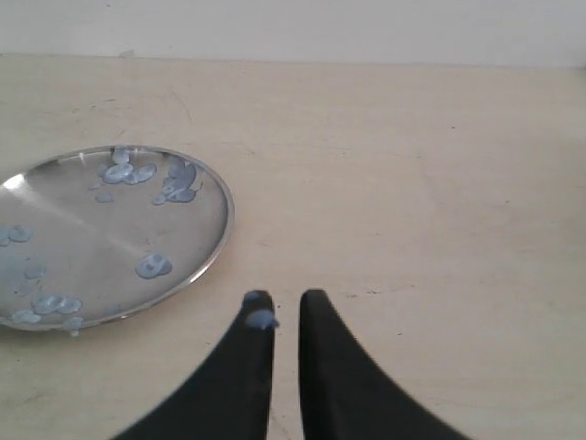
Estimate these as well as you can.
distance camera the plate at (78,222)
15.7 inches
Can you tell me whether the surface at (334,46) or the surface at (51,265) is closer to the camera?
the surface at (51,265)
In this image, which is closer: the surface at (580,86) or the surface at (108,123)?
the surface at (108,123)
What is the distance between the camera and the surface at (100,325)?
12.3 inches
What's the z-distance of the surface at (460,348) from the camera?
12.5 inches
